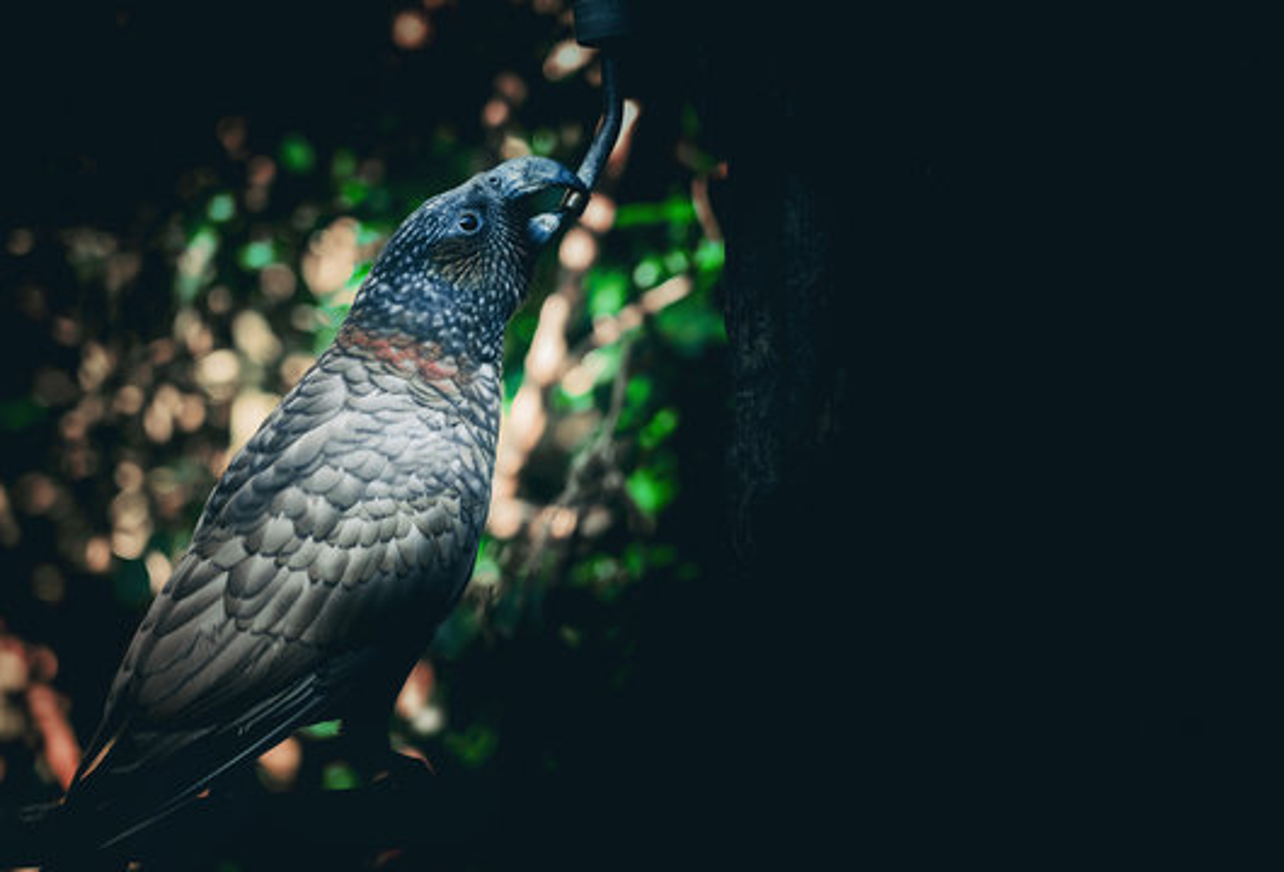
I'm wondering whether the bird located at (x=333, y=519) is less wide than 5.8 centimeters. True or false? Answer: False
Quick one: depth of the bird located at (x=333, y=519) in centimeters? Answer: 42.6 centimeters
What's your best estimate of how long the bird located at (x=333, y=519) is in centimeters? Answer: 42.0 centimeters
